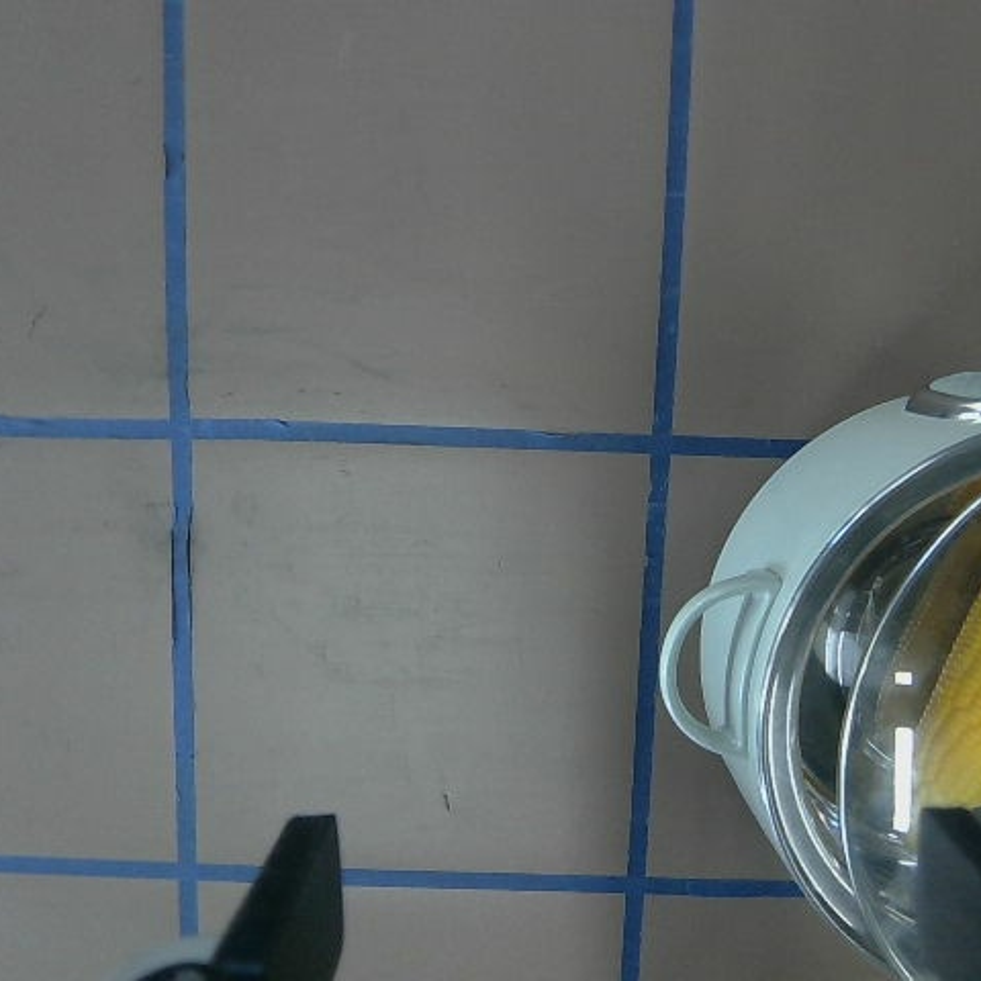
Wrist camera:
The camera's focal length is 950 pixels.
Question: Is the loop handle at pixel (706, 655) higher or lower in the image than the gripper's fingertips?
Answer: higher

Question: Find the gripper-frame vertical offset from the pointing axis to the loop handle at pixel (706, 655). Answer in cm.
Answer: down by 4.5

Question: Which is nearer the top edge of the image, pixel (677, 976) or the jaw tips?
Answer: the jaw tips

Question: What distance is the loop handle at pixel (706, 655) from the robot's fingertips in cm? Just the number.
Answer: 27.8

